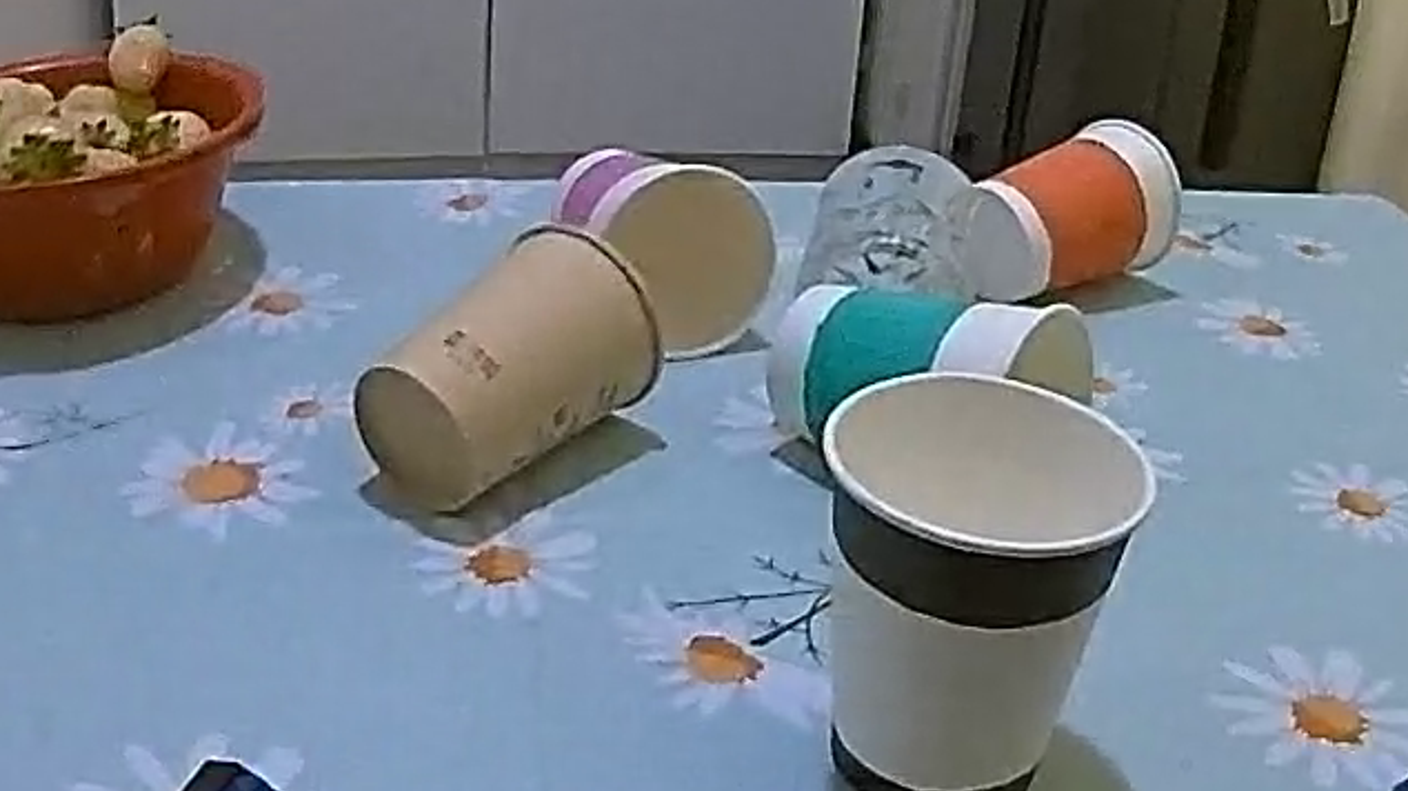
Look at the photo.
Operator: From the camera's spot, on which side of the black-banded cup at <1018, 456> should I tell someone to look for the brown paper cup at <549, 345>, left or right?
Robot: left
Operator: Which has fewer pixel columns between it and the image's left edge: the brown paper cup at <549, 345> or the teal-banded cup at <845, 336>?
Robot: the brown paper cup
